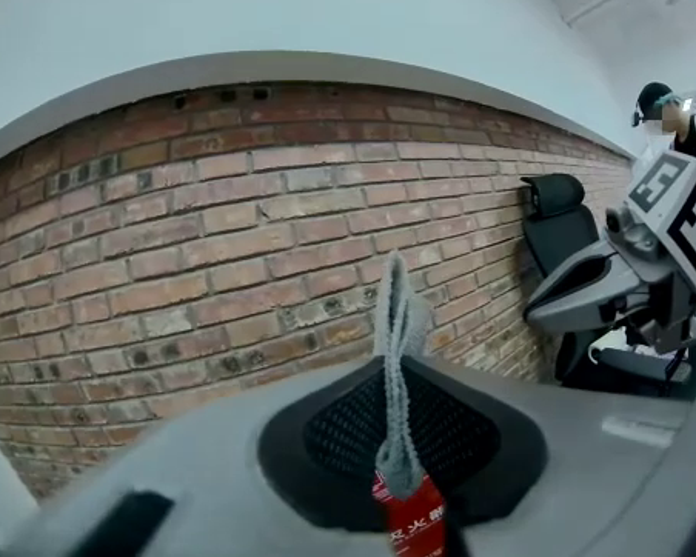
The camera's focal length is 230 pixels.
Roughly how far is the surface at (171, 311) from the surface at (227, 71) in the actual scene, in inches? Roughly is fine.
distance from the surface at (171, 311) to the surface at (227, 71) is roughly 20 in
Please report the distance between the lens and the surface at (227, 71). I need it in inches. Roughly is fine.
The depth of the surface at (227, 71) is 14 in.
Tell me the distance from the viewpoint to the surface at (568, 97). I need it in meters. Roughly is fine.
The distance between the lens and the surface at (568, 97) is 0.65 m.
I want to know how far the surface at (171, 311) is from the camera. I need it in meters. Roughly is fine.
The z-distance from the camera to the surface at (171, 311) is 0.44 m.
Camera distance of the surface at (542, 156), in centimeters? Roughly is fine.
Relative to the camera, the surface at (542, 156) sits at a depth of 76 cm.
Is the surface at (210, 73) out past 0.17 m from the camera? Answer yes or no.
yes
